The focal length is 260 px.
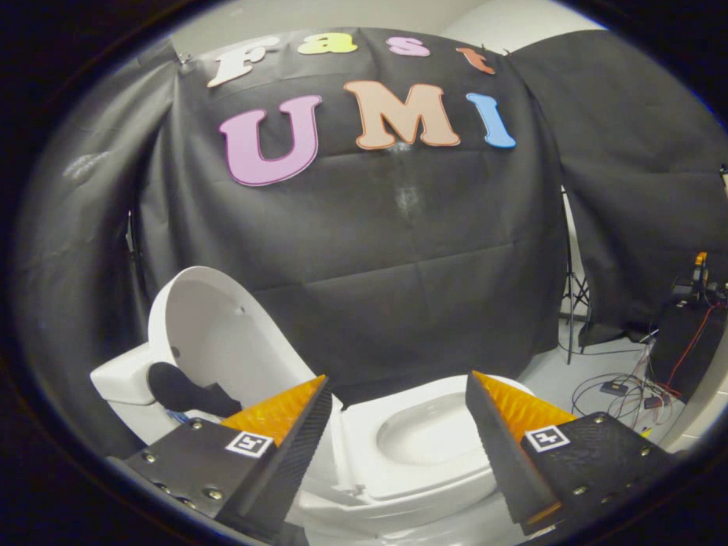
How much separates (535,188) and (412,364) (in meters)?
0.834

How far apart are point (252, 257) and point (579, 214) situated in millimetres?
1344

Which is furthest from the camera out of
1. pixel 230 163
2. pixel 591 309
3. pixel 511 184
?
pixel 591 309

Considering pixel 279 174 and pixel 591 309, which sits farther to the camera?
pixel 591 309

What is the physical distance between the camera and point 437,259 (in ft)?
2.298

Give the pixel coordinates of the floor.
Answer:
[583,358]

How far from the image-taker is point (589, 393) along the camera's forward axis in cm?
59.5

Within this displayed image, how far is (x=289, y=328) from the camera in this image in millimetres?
654

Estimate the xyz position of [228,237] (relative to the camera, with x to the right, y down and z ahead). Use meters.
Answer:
(-0.360, -0.107, 0.603)

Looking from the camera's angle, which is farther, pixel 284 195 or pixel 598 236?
pixel 598 236

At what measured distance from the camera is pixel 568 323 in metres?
1.090

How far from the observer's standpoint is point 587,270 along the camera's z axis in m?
0.894

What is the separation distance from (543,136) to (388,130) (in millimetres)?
759

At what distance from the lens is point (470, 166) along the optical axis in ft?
2.323

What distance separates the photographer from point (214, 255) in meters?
0.598

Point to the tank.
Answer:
(122, 378)

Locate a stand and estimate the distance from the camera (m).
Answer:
[575,295], 1.007 m

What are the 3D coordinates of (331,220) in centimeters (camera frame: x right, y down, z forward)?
(-8.5, -15.5, 64.9)

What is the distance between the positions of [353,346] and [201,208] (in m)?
0.612

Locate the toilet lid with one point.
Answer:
[224,335]

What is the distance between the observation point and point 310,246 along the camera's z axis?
0.644 meters

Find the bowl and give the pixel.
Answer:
[421, 437]
